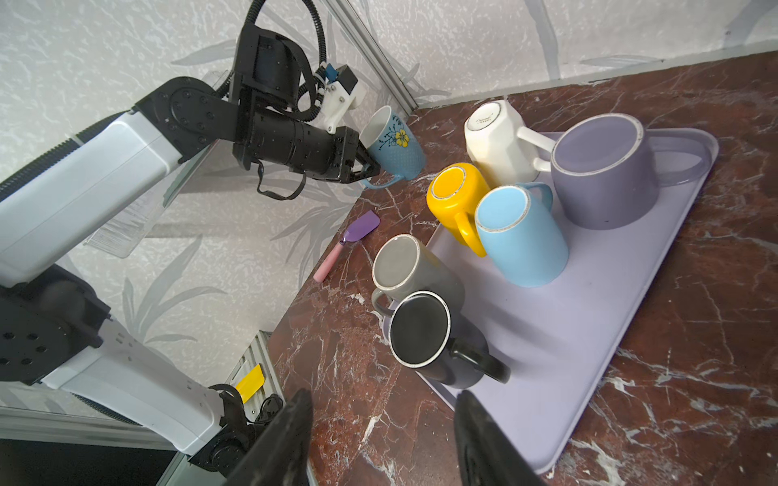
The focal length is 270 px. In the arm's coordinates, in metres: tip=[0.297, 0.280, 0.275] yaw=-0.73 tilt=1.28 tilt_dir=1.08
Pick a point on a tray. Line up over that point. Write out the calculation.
Tray: pixel (590, 336)
Going straight down, the gripper lands at: (560, 462)
Error right in the picture ≈ 0.066 m
Error up in the picture ≈ 0.091 m
Picture right, in the arm's axes = (cos(yaw), sin(yaw)) = (cos(-0.73), sin(-0.73)) = (0.745, -0.667)
Picture up, in the arm's axes = (-sin(yaw), cos(yaw)) = (0.667, 0.745)
Move = error right · picture right + error up · picture up = 0.066 · (0.745, -0.667) + 0.091 · (0.667, 0.745) = (0.110, 0.024) m
Target = tip + move = (0.297, 0.280) + (0.110, 0.024) = (0.407, 0.304) m
Length of the move = √(0.110² + 0.024²) = 0.113 m
Lined up already (within 0.02 m)? 0.113 ≥ 0.02, so no
